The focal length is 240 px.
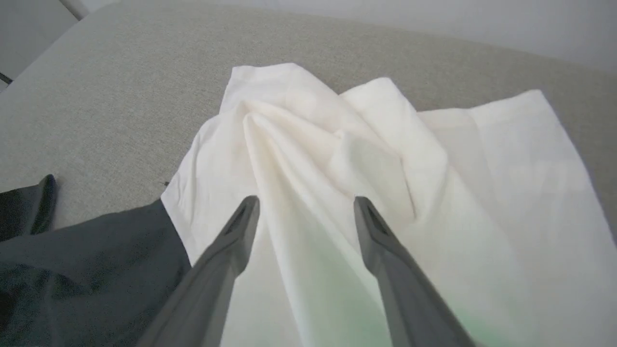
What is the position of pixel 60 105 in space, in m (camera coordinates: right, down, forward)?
(-0.291, -0.079, 0.269)

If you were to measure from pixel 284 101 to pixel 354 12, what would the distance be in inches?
11.60

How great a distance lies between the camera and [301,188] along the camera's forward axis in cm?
14.7

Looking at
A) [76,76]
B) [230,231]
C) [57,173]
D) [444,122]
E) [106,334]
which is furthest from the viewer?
[76,76]

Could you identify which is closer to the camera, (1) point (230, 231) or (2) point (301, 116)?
(1) point (230, 231)

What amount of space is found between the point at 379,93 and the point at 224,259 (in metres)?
0.164

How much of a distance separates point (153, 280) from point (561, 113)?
328 millimetres

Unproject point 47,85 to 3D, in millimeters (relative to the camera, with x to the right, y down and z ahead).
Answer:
(-347, -117, 300)

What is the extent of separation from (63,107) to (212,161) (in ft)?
0.793

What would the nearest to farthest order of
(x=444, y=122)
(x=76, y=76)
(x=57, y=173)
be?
(x=444, y=122) < (x=57, y=173) < (x=76, y=76)

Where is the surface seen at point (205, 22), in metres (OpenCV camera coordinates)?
(-0.136, -0.200, 0.312)

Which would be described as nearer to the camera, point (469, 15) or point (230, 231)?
point (230, 231)

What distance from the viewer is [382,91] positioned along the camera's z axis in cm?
18.4

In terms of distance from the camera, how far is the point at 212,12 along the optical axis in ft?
1.059

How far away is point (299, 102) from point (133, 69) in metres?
0.228

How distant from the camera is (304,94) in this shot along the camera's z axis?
0.197m

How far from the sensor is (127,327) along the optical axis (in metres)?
0.139

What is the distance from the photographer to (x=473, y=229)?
0.443 feet

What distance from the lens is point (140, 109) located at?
0.786 ft

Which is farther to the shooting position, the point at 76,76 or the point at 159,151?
the point at 76,76

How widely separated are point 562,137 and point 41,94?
0.549 m

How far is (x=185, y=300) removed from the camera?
61 mm

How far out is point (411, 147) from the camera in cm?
16.0
